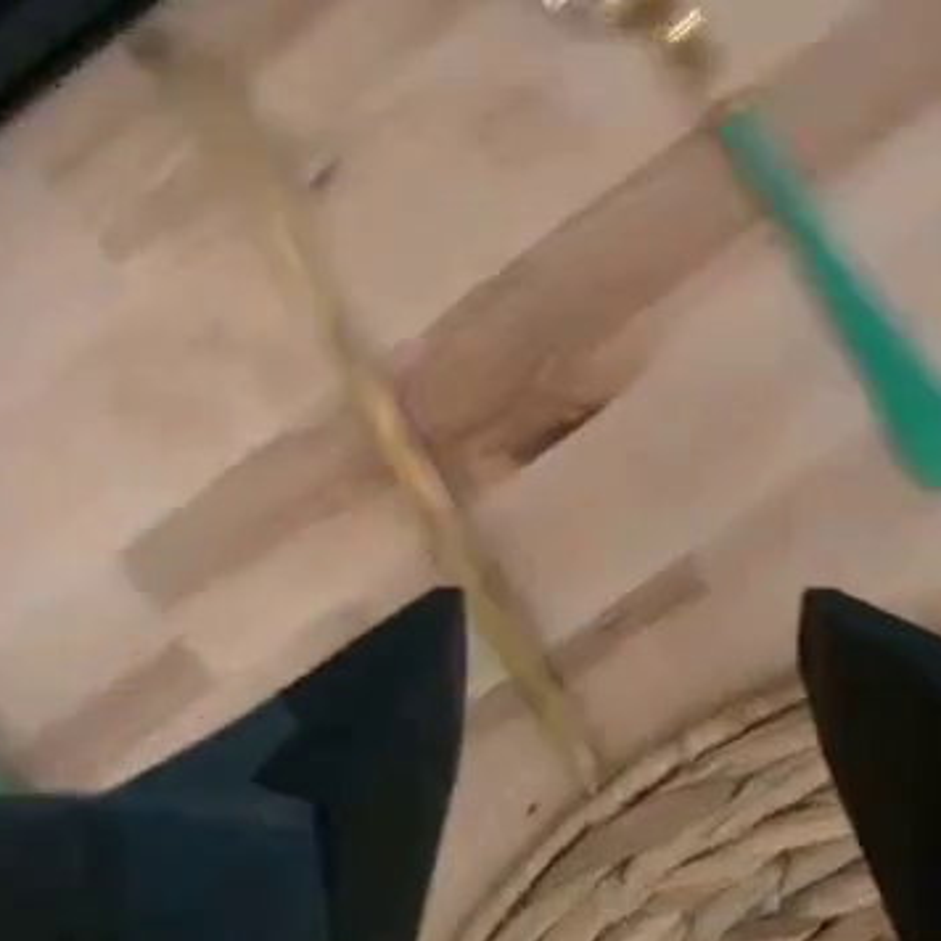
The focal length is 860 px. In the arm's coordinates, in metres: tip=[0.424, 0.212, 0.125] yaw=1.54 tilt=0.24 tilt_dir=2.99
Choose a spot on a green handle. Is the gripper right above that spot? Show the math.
Green handle: pixel (929, 424)
Where the gripper would land: (597, 505)
Offset right in the image ≈ 0.087 m
Offset up in the image ≈ 0.021 m
Image right, in the arm's axes = (cos(yaw), sin(yaw)) = (cos(1.54), sin(1.54)) = (0.031, 1.000)
Image up, in the arm's axes = (-sin(yaw), cos(yaw)) = (-1.000, 0.031)
Move = offset right * image right + offset up * image up = 0.087 * (0.031, 1.000) + 0.021 * (-1.000, 0.031) = (-0.018, 0.088) m
Target = tip + move = (0.424, 0.212) + (-0.018, 0.088) = (0.406, 0.300) m
Distance to move = sqrt((-0.018)^2 + 0.088^2) = 0.090 m
Lined up (within 0.02 m)? 0.090 >= 0.02, so no
